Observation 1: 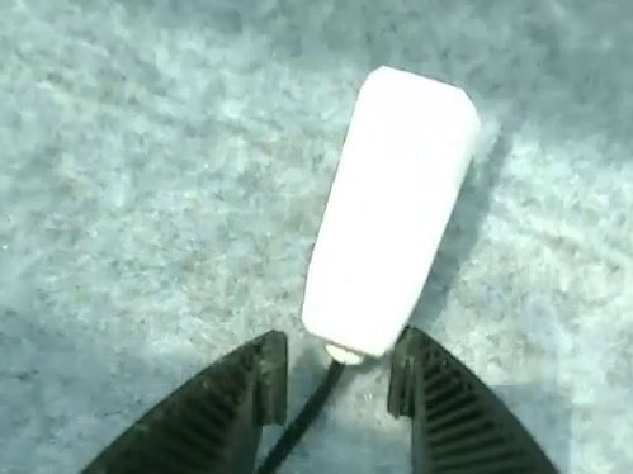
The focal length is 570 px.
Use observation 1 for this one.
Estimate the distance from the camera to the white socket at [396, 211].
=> 11.0 cm
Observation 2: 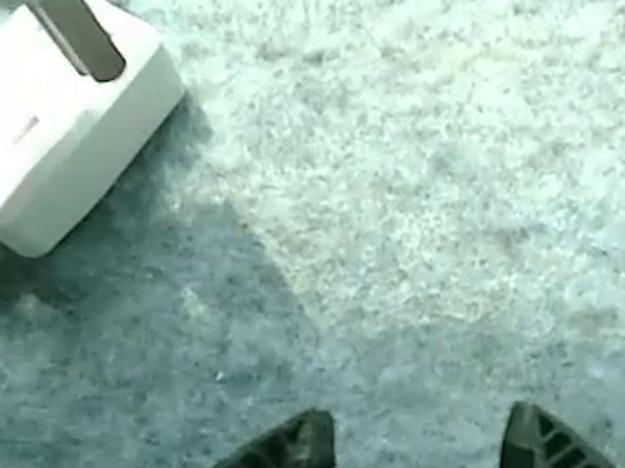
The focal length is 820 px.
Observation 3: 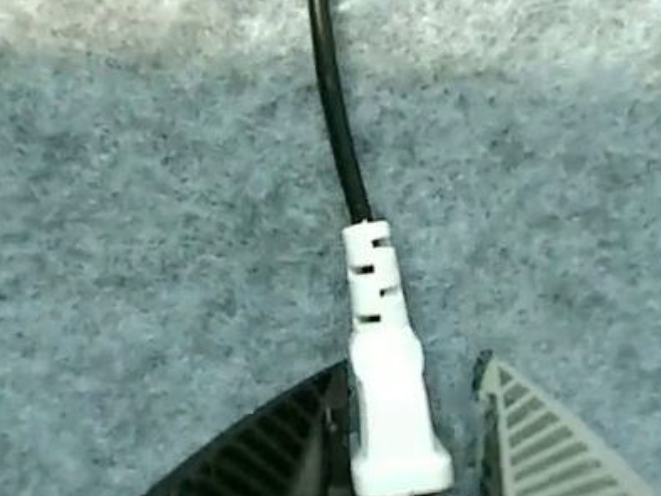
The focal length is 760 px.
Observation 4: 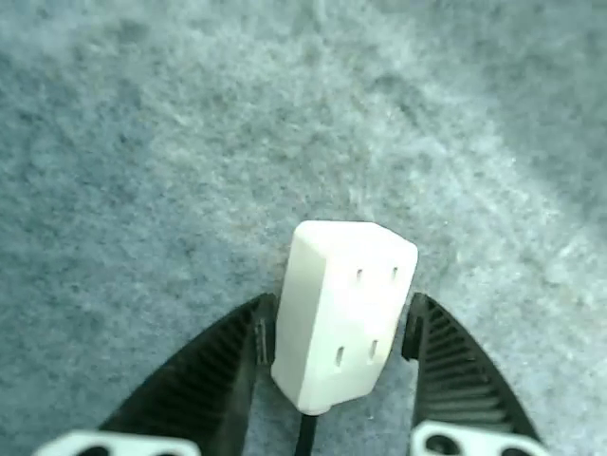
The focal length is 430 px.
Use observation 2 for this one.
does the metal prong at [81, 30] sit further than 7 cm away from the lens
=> yep
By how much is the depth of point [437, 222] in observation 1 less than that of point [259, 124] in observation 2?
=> 6.5 cm
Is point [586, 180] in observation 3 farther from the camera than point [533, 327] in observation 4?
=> nope
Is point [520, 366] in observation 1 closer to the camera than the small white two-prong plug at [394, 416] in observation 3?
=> nope
